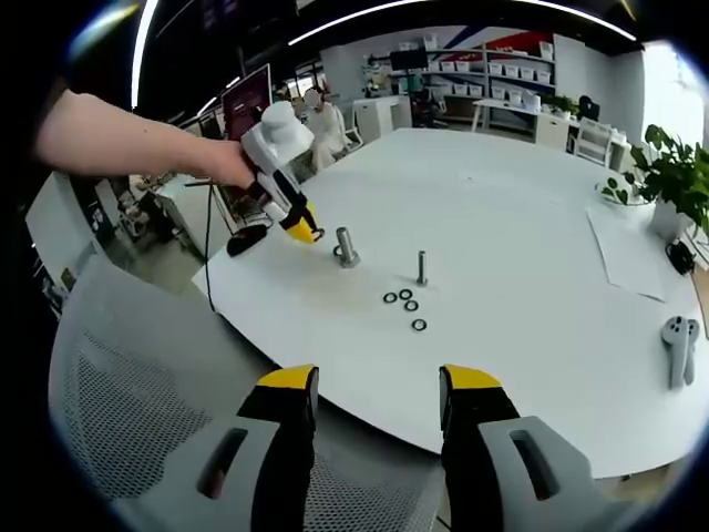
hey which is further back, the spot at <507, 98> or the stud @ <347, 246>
spot at <507, 98>

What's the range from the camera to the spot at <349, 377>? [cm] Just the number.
25.3

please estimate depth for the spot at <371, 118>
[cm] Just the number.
333.2

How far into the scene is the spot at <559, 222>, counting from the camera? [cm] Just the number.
37.6

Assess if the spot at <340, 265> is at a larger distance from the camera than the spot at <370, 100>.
No.

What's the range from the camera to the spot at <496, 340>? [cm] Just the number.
24.8

